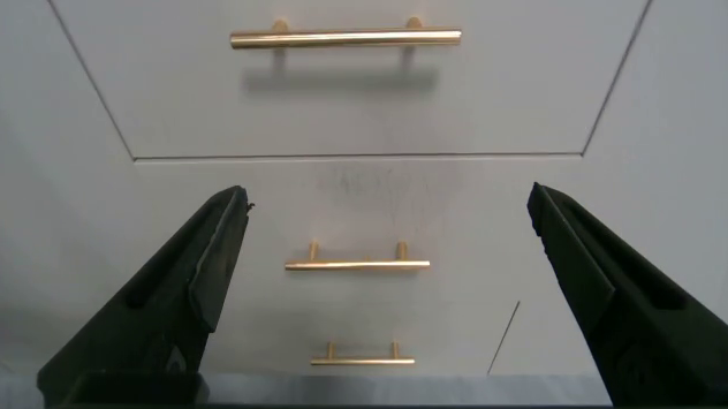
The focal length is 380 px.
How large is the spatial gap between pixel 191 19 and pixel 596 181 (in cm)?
40.6

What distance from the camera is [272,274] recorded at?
0.486 m

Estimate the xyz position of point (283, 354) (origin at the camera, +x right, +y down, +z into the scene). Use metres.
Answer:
(-0.141, 0.264, 0.661)

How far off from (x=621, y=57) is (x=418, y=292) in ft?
1.167

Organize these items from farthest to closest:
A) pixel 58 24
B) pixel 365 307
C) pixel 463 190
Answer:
pixel 365 307, pixel 463 190, pixel 58 24

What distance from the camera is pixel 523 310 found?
0.570 m

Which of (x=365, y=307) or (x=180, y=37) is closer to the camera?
(x=180, y=37)

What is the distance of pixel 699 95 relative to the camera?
331 millimetres

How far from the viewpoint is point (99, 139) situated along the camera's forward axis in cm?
33.4

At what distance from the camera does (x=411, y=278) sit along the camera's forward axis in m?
0.502

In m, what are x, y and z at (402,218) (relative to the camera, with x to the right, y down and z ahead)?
(0.043, 0.016, 0.423)

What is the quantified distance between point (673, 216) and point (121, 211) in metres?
0.623

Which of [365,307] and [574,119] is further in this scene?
[365,307]

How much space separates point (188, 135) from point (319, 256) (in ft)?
0.674

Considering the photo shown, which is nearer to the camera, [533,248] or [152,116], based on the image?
[152,116]

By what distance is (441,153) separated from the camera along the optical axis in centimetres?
36.4

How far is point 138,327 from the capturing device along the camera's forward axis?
0.237 feet

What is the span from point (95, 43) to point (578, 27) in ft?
1.197

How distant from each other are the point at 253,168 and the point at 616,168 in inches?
14.48

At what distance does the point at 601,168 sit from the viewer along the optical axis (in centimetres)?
38.5

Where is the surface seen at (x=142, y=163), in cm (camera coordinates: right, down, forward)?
(-21.0, -3.9, 35.4)

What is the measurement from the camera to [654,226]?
1.479ft

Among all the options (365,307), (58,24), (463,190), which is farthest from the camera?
(365,307)
